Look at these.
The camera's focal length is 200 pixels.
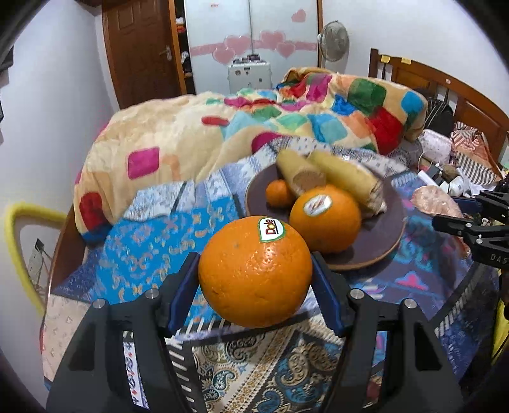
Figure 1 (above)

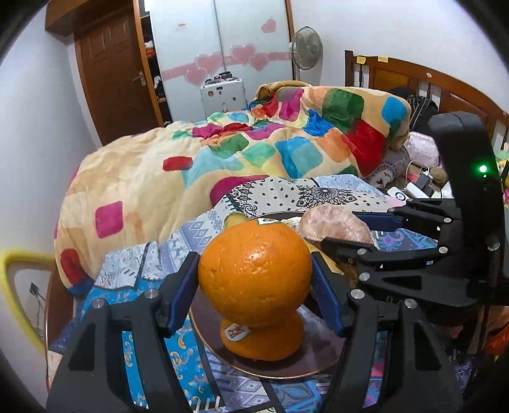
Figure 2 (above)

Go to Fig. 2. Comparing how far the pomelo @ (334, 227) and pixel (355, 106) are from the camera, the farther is pixel (355, 106).
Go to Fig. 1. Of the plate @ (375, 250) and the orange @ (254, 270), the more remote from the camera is the plate.
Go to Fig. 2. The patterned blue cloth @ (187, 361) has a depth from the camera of 14 centimetres.
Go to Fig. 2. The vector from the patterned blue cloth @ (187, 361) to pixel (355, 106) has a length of 70 centimetres.
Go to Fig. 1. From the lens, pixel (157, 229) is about 22 centimetres away.
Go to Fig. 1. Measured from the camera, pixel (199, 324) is 14 centimetres away.
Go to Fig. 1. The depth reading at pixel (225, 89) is 168 centimetres.
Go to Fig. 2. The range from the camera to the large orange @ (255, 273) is 9 centimetres.
